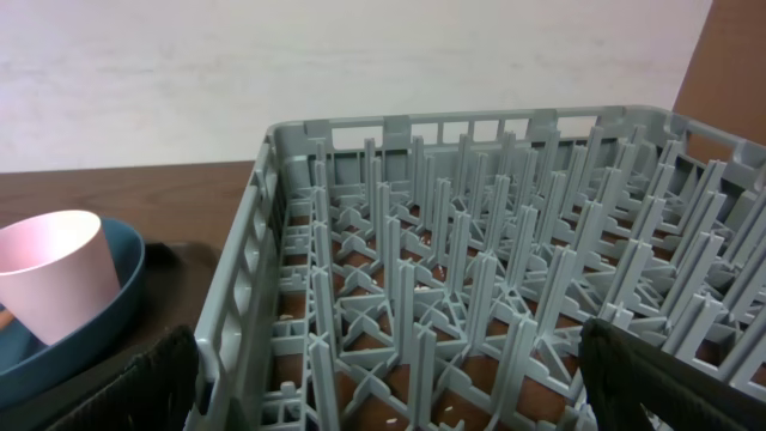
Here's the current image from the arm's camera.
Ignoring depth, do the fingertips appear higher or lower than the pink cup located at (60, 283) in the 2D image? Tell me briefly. The fingertips are lower in the 2D image.
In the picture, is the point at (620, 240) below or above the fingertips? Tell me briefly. In the picture, the point at (620, 240) is above the fingertips.
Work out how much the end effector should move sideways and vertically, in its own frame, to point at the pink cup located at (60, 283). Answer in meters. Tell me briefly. Move the gripper 0.211 m left and 0.076 m down.
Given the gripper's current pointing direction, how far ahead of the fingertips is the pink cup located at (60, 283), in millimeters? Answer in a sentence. The approach depth from the fingertips to the pink cup located at (60, 283) is about 138 mm.
